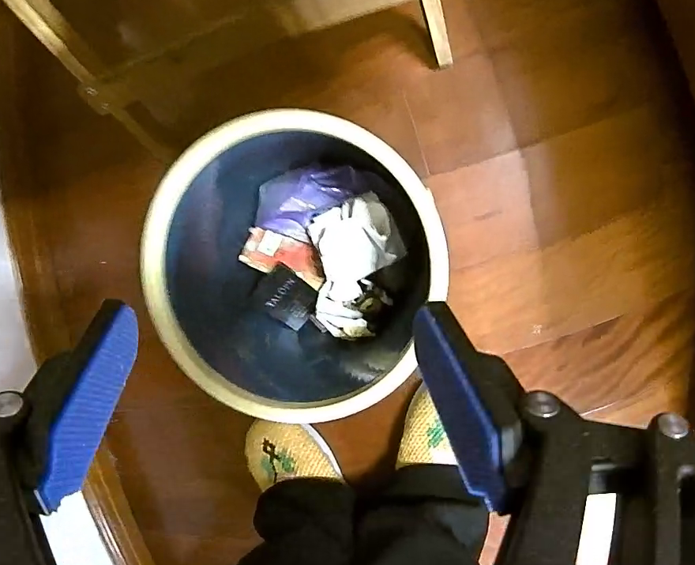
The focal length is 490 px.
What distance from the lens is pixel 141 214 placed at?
0.670m

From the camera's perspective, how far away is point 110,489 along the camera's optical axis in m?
0.766

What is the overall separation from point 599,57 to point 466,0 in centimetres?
19.4

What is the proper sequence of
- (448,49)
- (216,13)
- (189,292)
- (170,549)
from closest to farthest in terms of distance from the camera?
(189,292) < (448,49) < (216,13) < (170,549)

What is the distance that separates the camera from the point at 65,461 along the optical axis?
0.071 m

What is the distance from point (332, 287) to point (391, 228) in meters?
0.092

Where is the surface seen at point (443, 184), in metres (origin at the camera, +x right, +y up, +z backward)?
(0.120, 0.118, -0.591)

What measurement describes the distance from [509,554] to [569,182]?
1.935ft

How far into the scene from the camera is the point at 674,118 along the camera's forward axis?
1.706ft

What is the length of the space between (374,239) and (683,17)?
446 mm

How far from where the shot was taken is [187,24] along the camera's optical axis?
2.056 ft

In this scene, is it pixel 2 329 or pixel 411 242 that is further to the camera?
pixel 2 329

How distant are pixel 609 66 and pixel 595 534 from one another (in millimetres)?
686

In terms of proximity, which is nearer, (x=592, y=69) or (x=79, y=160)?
(x=592, y=69)

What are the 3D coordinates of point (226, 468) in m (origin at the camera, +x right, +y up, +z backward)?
(-0.179, -0.303, -0.721)

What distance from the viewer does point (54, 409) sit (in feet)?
0.237

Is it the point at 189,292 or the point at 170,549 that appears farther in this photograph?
the point at 170,549

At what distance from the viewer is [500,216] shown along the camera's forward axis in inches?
23.05

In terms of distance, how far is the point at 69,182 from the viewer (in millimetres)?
689

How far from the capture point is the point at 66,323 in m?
0.732

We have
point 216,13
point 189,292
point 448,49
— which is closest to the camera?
point 189,292

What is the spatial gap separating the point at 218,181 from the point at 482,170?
330 mm

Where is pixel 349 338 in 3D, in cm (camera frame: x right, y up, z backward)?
(0.3, -6.0, -52.4)
